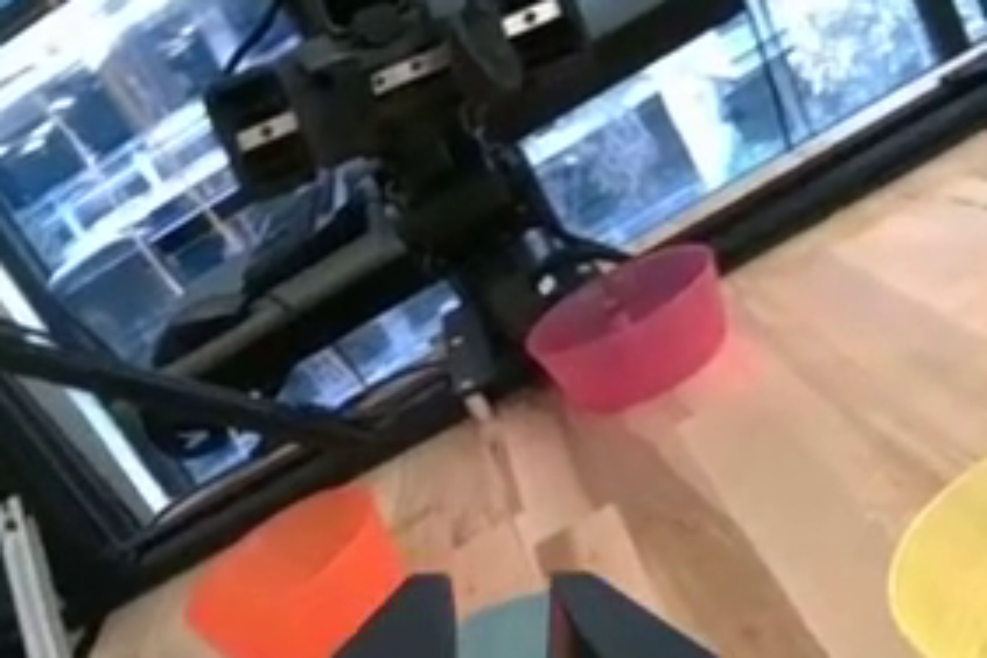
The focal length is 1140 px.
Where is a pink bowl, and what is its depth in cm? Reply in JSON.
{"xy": [631, 334], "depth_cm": 62.7}
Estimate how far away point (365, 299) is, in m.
1.158
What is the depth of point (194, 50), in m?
3.550
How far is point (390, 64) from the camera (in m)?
0.573
